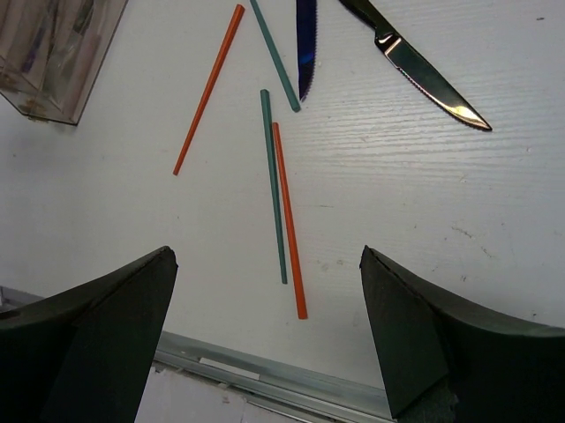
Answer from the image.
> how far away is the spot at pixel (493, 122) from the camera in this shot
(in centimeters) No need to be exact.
25 cm
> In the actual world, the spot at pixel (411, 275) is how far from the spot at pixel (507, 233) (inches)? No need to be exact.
7 in
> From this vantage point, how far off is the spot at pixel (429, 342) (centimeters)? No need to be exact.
8 cm
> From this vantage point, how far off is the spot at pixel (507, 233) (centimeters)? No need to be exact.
25 cm
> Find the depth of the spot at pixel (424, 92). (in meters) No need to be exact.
0.27 m
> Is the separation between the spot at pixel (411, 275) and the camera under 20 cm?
yes
